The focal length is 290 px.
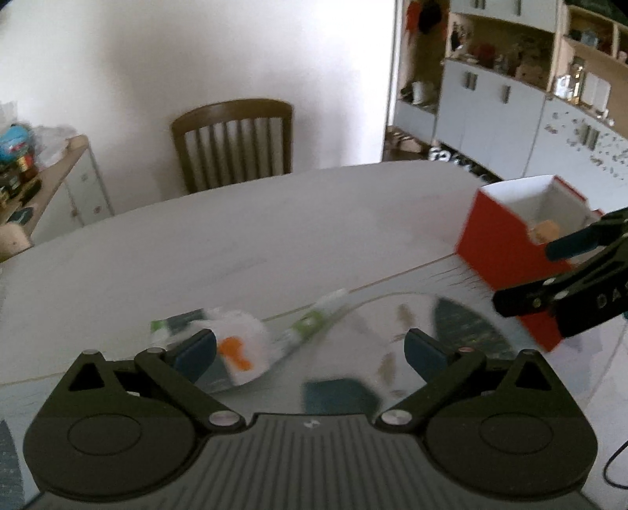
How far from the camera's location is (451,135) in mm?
2202

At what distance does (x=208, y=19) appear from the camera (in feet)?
2.33

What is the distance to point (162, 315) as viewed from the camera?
0.31 m

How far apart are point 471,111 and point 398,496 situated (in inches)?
102.36

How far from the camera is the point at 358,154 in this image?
1.35m

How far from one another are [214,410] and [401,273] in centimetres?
33.8

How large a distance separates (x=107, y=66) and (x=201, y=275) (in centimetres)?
94.3

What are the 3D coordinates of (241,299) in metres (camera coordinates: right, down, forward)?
(-0.080, 0.043, 0.336)

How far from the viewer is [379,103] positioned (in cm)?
120.4

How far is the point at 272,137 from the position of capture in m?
1.07

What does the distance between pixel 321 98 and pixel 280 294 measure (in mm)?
1048

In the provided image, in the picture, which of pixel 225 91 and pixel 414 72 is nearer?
pixel 225 91

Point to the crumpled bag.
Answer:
(240, 349)

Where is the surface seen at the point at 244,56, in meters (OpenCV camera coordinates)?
(-0.241, -0.753, 0.863)

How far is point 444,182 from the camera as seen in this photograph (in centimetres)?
56.0

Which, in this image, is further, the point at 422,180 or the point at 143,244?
the point at 422,180

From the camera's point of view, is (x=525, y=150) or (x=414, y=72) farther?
(x=414, y=72)

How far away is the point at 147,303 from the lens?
32.6 centimetres
